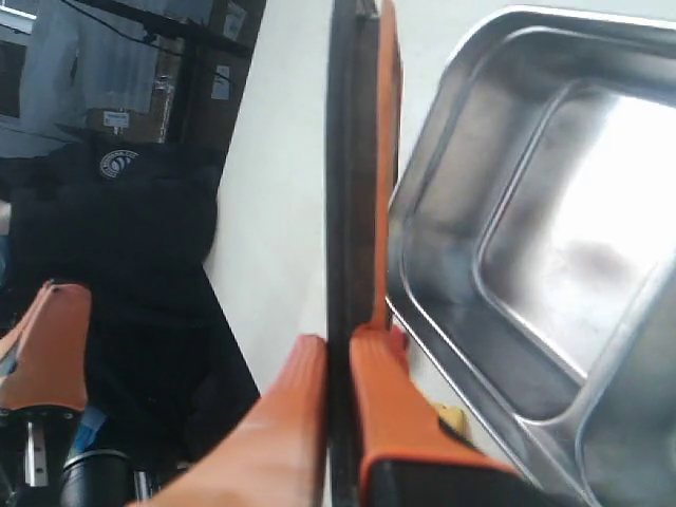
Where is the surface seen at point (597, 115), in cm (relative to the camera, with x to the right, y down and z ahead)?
(12.3, -5.5, 24.8)

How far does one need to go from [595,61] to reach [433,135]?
0.250ft

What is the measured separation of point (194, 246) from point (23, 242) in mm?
244

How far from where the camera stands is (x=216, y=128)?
1.812 meters

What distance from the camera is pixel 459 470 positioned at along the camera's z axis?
64mm

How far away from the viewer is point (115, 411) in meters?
0.866

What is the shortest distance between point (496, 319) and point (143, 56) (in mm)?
1664

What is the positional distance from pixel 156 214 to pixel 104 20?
1.083m

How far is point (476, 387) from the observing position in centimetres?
21.8

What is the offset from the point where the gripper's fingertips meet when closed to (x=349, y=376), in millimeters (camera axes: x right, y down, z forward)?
(1, -7, -23)

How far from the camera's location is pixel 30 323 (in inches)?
12.14

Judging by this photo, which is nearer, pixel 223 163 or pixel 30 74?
pixel 223 163

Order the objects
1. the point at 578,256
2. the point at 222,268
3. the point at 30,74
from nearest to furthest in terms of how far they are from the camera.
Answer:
the point at 578,256 → the point at 222,268 → the point at 30,74

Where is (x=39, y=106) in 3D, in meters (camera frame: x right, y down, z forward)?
(-0.949, -0.399, 1.680)

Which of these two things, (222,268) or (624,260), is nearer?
(624,260)

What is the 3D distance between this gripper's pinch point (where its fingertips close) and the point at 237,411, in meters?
0.713

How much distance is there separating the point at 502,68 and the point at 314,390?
0.681ft

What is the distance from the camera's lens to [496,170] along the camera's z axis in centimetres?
28.4

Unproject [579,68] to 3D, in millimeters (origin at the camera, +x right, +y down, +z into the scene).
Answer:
(112, -75, 242)

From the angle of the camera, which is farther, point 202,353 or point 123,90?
point 123,90

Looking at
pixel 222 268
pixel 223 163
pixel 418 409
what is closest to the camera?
pixel 418 409

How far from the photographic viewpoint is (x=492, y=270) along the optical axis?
29.1 cm

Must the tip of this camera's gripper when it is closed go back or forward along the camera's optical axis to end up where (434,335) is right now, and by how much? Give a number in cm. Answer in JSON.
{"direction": "forward", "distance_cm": 12.7}

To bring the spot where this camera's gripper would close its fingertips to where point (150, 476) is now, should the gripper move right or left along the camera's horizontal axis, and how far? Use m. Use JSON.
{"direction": "left", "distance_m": 0.146}

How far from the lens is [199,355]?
893 millimetres

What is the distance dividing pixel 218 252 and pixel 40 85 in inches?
50.83

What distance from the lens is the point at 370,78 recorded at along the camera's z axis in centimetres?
9.9
